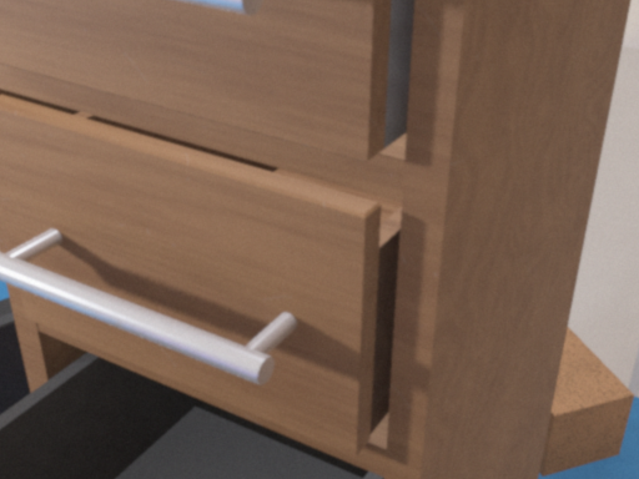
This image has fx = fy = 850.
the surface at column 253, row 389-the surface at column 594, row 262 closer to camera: the surface at column 253, row 389
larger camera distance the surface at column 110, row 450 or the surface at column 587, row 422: the surface at column 587, row 422
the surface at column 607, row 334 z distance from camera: 93 inches
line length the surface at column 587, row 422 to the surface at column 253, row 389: 17 inches
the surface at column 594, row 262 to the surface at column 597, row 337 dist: 17 inches
